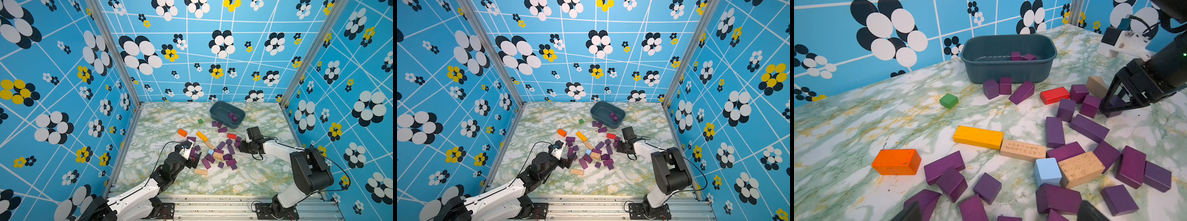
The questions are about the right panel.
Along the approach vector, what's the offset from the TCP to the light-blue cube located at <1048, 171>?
The light-blue cube located at <1048, 171>: 10.8cm.
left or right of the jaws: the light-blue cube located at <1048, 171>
Going by the photo, right.
